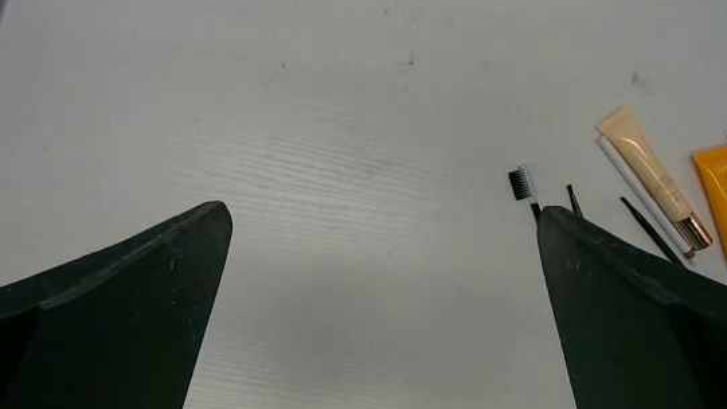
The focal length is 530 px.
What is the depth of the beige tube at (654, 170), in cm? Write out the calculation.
True size ~ 12.5 cm
Edges: (611, 115), (712, 243)
Apparent size = sqrt((712 - 611)**2 + (243 - 115)**2) = 163 px
Depth = focal length * true size / apparent size = 530 * 12.5 / 163 = 40.6 cm
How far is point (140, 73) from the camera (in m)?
0.37
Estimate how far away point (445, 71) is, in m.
0.41
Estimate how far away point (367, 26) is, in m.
0.40
